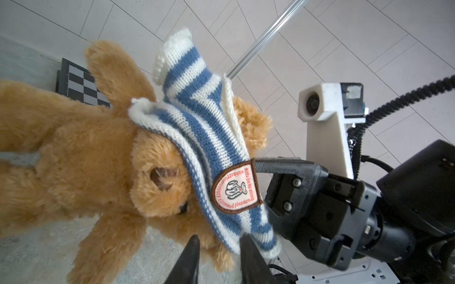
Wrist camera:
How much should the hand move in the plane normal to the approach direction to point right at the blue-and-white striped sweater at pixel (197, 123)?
The alignment correction needed for the blue-and-white striped sweater at pixel (197, 123) in the end effector's frame is 1.4 cm to the left and 5.6 cm up.
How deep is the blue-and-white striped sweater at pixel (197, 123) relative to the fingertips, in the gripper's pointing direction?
The blue-and-white striped sweater at pixel (197, 123) is 3.9 cm ahead.
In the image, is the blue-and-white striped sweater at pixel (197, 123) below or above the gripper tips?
In the image, the blue-and-white striped sweater at pixel (197, 123) is above the gripper tips.
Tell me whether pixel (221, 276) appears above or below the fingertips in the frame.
In the frame, pixel (221, 276) is below the fingertips.
